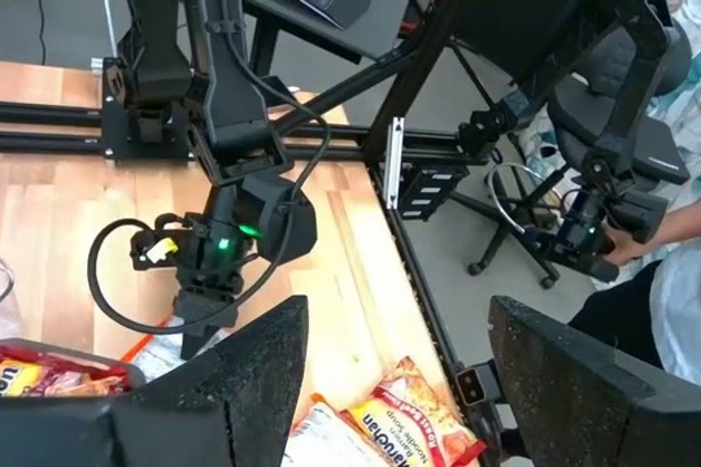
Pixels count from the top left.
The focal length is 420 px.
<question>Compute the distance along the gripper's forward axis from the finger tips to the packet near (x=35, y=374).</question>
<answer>About 19.9 cm</answer>
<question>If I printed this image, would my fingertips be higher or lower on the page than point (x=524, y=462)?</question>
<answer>Higher</answer>
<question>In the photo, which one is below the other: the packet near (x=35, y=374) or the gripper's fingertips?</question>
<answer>The packet near (x=35, y=374)</answer>
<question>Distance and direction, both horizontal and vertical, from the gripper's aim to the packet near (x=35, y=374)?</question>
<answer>28.9 cm to the left, then 17.8 cm down</answer>
